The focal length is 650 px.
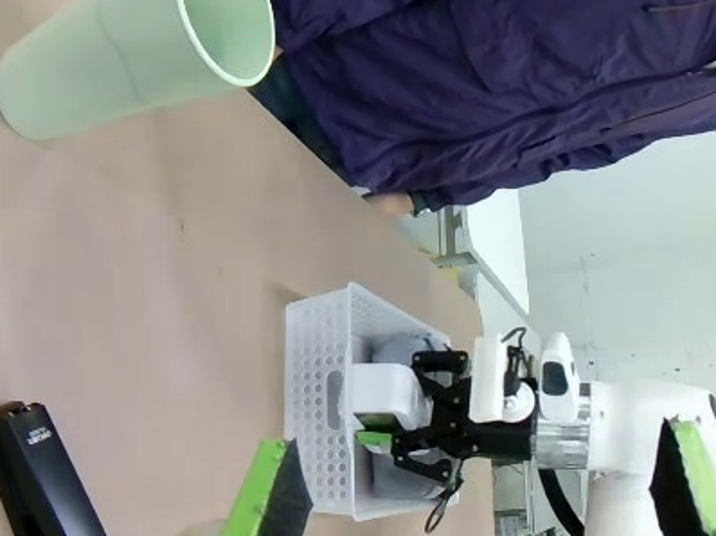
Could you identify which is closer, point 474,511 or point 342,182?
point 342,182

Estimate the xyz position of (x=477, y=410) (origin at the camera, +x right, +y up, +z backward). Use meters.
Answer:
(0.099, -0.120, -0.531)

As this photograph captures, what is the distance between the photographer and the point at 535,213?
3.44m

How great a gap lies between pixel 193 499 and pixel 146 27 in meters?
0.34

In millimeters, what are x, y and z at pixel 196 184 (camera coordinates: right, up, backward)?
(-133, 68, -523)

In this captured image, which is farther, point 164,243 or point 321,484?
point 321,484

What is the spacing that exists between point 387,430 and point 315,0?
43.2 centimetres

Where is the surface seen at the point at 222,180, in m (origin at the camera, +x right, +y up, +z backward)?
(-0.119, 0.075, -0.559)

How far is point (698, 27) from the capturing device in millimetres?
585

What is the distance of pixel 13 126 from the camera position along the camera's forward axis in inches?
14.08

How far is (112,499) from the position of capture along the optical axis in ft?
1.28

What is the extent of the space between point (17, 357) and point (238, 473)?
22.8 cm

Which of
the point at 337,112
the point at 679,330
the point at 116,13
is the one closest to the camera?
the point at 116,13

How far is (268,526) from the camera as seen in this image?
11.3 centimetres

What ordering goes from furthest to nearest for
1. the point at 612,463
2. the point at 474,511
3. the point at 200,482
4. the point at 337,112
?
1. the point at 474,511
2. the point at 337,112
3. the point at 612,463
4. the point at 200,482

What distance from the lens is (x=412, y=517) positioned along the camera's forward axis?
0.81m

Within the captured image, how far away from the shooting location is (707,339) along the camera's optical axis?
3.19 meters

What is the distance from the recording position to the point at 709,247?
3336 millimetres

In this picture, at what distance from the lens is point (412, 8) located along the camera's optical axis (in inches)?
25.64

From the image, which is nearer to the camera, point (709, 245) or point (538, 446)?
point (538, 446)

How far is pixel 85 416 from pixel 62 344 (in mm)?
48

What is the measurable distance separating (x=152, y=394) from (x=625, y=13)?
0.56m

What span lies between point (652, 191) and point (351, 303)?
2.92 metres
